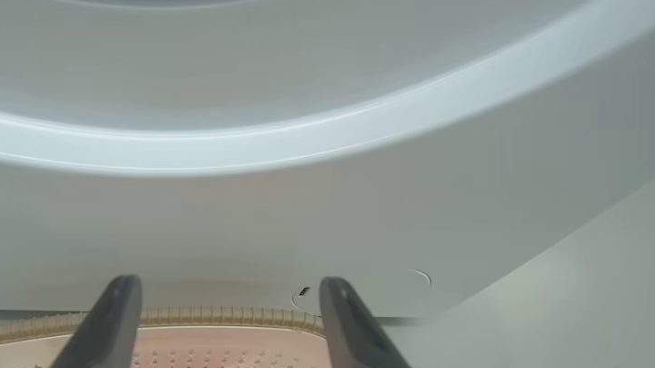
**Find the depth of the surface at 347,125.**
20.3 cm or so.

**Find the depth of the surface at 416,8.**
17.4 cm or so.

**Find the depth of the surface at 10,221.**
21.1 cm or so.

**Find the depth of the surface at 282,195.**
23.0 cm or so.

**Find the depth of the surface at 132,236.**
24.2 cm or so.

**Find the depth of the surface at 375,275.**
33.4 cm or so.

